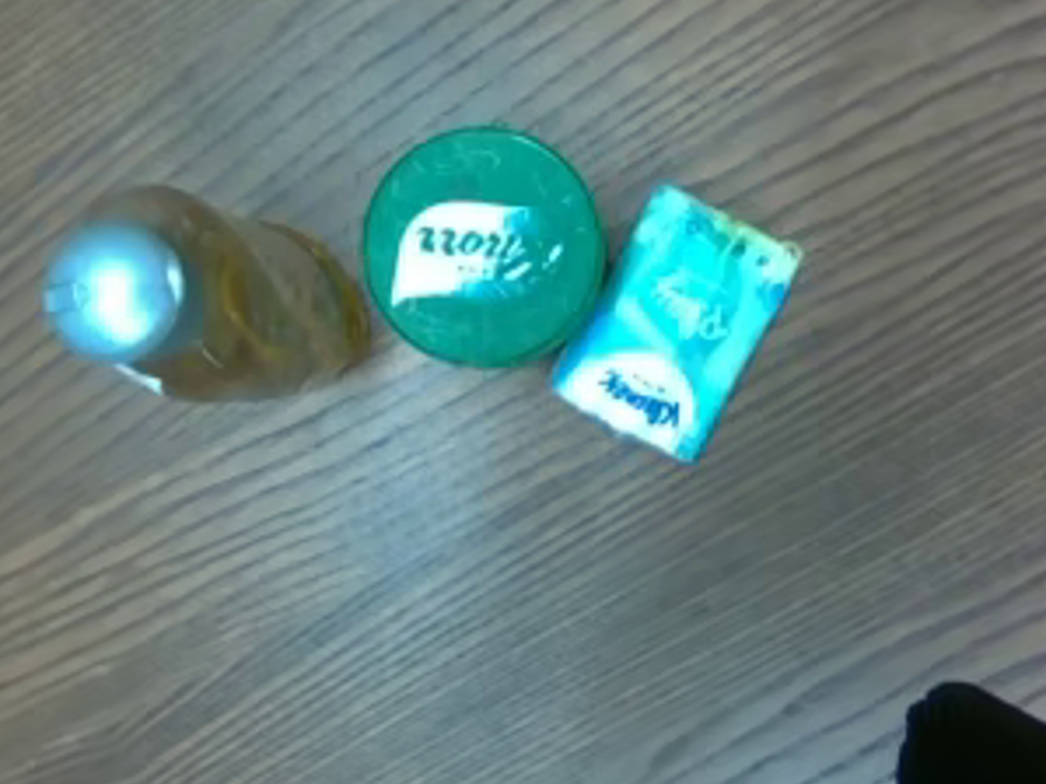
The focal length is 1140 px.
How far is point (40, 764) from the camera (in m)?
0.414
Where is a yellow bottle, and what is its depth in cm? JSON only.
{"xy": [204, 295], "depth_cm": 24.3}
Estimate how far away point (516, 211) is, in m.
0.296
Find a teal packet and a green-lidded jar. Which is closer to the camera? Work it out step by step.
Teal packet: at (655, 362), depth ≈ 34.7 cm
Green-lidded jar: at (484, 236), depth ≈ 29.7 cm
Depths: 29.7 < 34.7
Closer to the camera: green-lidded jar
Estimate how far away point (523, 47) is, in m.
0.384
